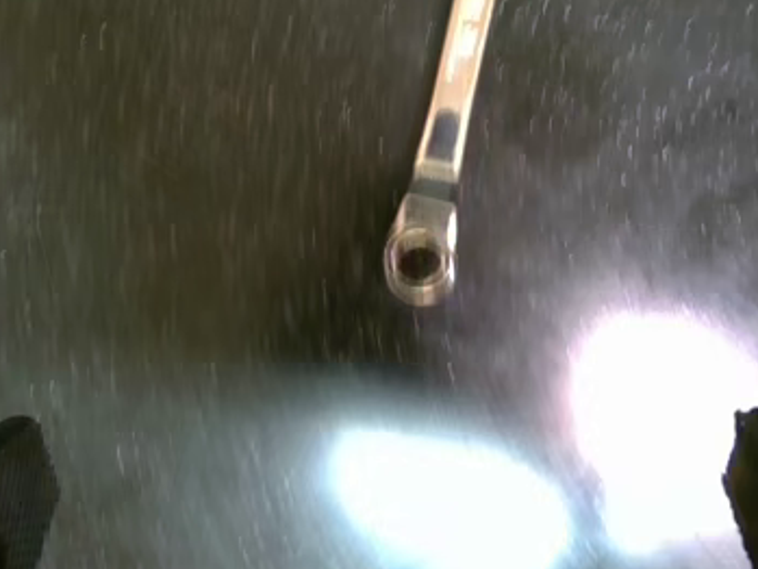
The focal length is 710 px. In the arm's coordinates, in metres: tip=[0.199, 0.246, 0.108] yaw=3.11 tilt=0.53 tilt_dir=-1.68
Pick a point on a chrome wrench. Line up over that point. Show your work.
Chrome wrench: at (420, 250)
Spot straight below the gripper: (381, 351)
Error right in the image ≈ 0.010 m
Error up in the image ≈ 0.027 m
Image right, in the arm's axes = (cos(yaw), sin(yaw)) = (cos(3.11), sin(3.11)) = (-1.000, 0.032)
Image up, in the arm's axes = (-sin(yaw), cos(yaw)) = (-0.032, -1.000)
Move = error right · image right + error up · image up = 0.010 · (-1.000, 0.032) + 0.027 · (-0.032, -1.000) = (-0.011, -0.027) m
New position = tip + move = (0.199, 0.246) + (-0.011, -0.027) = (0.188, 0.219) m
Distance to move = √((-0.011)² + (-0.027)²) = 0.029 m
Lined up before the move (within 0.02 m)? 0.029 ≥ 0.02, so no
